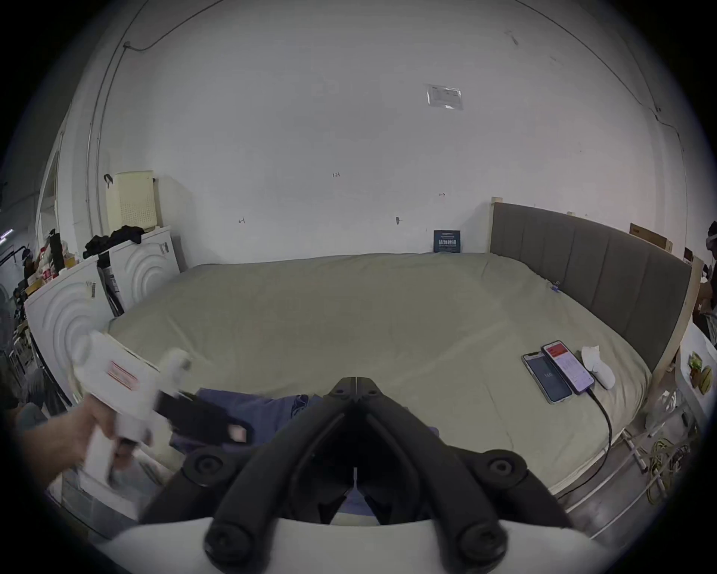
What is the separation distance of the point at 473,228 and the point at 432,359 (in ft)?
3.590

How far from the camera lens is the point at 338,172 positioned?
109.1cm

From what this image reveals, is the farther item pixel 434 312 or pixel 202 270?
pixel 202 270

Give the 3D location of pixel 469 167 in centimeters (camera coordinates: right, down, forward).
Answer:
(67.3, -72.4, 103.9)

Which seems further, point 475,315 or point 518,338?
point 475,315

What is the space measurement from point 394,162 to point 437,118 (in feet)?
1.316

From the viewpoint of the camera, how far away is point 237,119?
92.1cm

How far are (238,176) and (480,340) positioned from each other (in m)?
1.482

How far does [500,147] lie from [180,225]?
2320mm

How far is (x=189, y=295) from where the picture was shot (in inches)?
30.81

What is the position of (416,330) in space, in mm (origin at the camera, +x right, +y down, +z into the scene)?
(145, 107, 515)

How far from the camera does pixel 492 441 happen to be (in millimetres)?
231

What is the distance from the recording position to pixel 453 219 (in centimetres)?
117.6

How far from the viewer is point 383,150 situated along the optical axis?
1034 millimetres

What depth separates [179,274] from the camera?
110.3 centimetres

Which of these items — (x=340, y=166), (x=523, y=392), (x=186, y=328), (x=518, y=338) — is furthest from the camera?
(x=340, y=166)

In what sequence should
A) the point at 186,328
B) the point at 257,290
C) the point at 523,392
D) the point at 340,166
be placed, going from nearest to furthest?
1. the point at 523,392
2. the point at 186,328
3. the point at 257,290
4. the point at 340,166

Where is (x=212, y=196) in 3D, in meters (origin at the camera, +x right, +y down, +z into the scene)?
(-0.987, -0.616, 1.131)

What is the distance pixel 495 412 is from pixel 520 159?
1.521 meters

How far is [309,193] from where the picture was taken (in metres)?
1.138

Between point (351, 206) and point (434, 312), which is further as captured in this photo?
point (351, 206)

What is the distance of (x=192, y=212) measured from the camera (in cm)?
116.8

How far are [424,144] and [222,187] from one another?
1290mm
